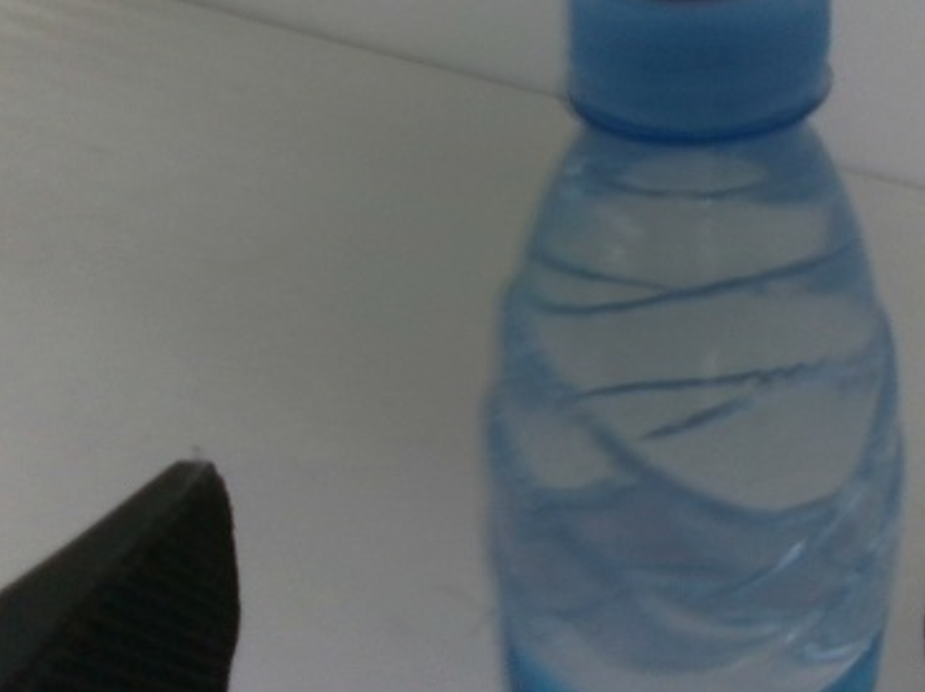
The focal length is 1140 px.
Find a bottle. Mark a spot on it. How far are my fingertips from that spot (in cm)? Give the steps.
Where the fingertips would meet: pixel (578, 558), depth ≈ 11.9 cm
Bottle: pixel (695, 442), depth ≈ 29.6 cm
Forward = object depth − fingertip depth = 29.6 − 11.9 = 17.7 cm
Right of the fingertips ≈ 4.1 cm
Down from the fingertips ≈ 1.8 cm
Straight-line distance = √(forward² + right² + down²) = √(17.7² + 4.1² + 1.8²) = 18.3 cm
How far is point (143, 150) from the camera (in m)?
0.443
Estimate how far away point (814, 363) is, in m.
0.318
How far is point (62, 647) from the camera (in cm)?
8.1
